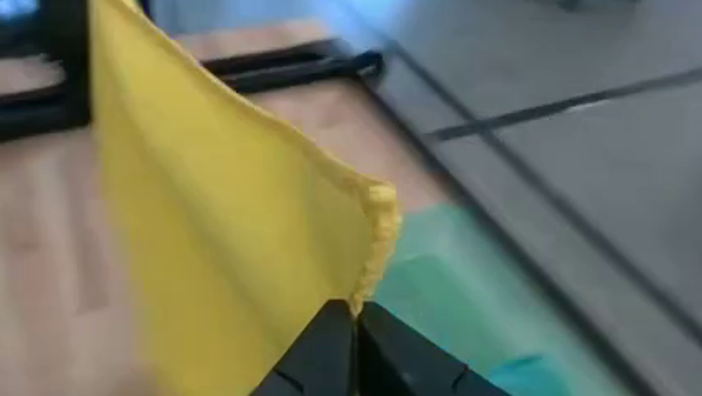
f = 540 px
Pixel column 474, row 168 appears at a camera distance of 2121 millimetres.
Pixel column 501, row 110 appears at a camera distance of 2443 millimetres.
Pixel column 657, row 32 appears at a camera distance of 3269 millimetres.
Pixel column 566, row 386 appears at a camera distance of 504 millimetres.
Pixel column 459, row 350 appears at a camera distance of 522 millimetres.
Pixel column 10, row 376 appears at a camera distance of 427 millimetres.
